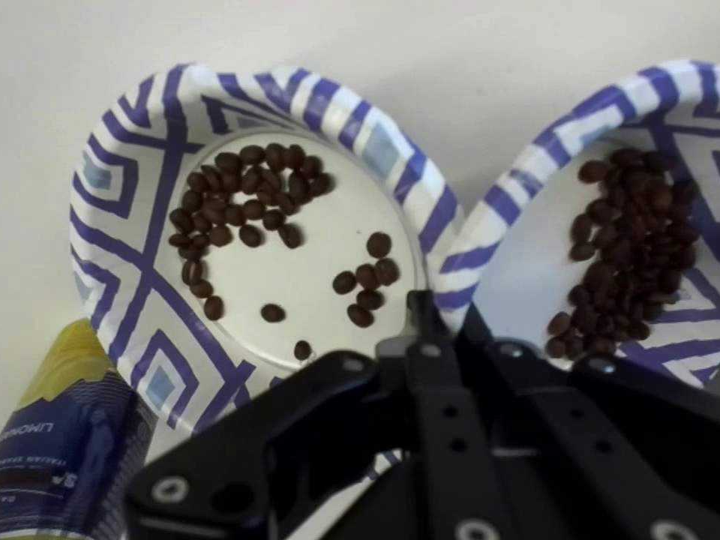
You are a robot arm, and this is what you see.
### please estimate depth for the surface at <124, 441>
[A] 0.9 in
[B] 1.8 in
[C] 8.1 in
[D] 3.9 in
[C] 8.1 in

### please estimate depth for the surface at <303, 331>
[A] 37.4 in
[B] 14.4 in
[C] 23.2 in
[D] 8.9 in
[D] 8.9 in

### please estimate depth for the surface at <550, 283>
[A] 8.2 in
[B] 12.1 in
[A] 8.2 in

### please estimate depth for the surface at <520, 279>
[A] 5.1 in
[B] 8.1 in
[B] 8.1 in

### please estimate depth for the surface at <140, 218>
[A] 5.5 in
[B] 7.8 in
[B] 7.8 in

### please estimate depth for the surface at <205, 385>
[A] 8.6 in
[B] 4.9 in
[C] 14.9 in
[A] 8.6 in

